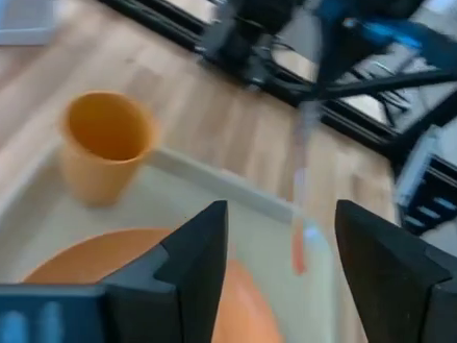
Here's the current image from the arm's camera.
Jaw opening for the cup in centimeters? No need to be exact. 7 centimetres
Tell me how long the cup is, end to end. Report lengths in centimeters. No need to be exact. 11 centimetres
depth of the cup
Report lengths in centimeters. No need to be exact. 33 centimetres
